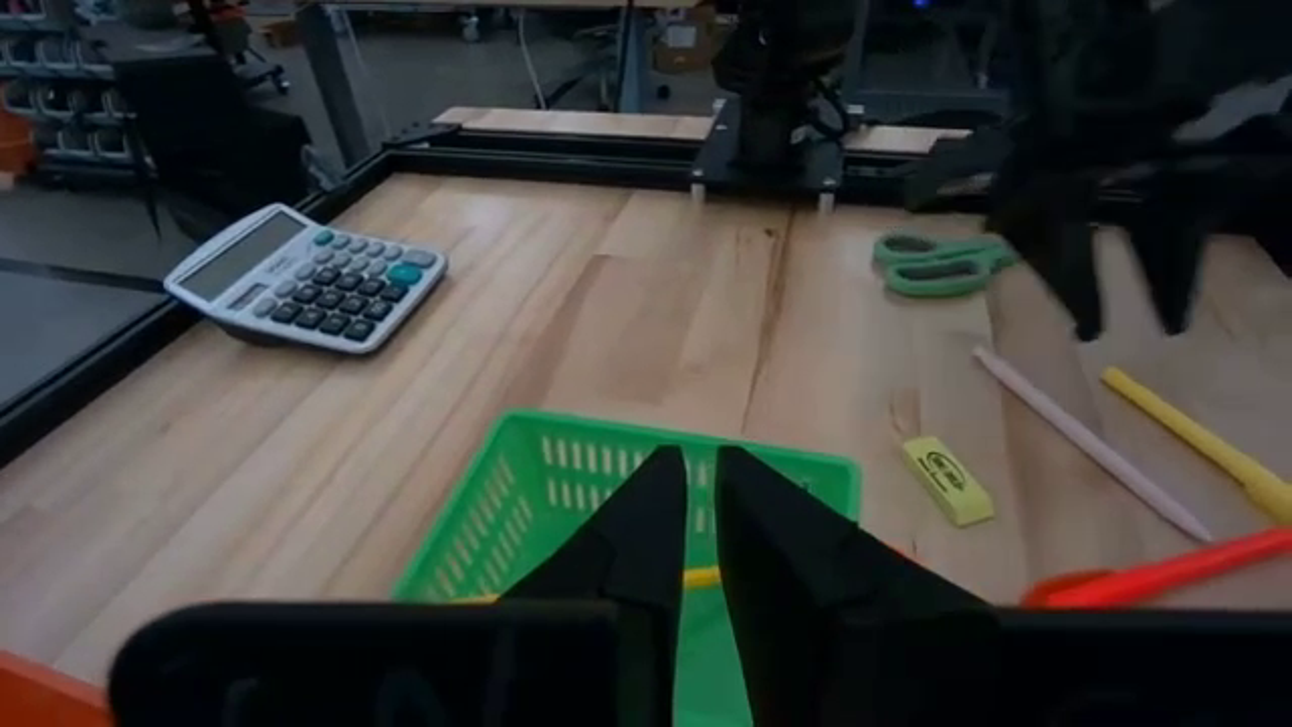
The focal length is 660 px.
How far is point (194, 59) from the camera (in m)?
1.79
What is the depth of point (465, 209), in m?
0.56
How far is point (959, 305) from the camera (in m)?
0.42
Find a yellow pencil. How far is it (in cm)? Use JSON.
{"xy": [1262, 483], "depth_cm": 29.3}
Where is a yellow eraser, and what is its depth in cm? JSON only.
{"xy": [961, 497], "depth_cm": 29.9}
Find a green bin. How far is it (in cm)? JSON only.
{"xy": [554, 461], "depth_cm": 29.0}
